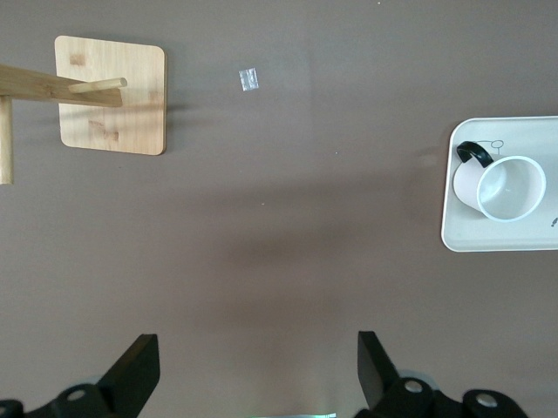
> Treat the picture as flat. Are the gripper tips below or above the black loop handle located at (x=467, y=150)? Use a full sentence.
In the picture, the gripper tips are below the black loop handle located at (x=467, y=150).
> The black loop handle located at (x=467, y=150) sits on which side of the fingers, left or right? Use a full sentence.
The side of the gripper that the black loop handle located at (x=467, y=150) is on is the right.
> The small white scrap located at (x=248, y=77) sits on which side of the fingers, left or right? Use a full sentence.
The side of the gripper that the small white scrap located at (x=248, y=77) is on is the left.
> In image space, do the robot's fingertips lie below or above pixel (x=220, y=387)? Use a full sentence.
In the picture, the robot's fingertips are above pixel (x=220, y=387).
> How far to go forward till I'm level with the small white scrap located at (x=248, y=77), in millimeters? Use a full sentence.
Looking down the gripper's axis, the fingertips are behind the small white scrap located at (x=248, y=77) by 367 millimeters.
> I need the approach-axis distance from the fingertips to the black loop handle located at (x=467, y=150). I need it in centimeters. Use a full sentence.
In the pointing direction, the distance still to close between the jaws and the black loop handle located at (x=467, y=150) is 32.8 centimeters.
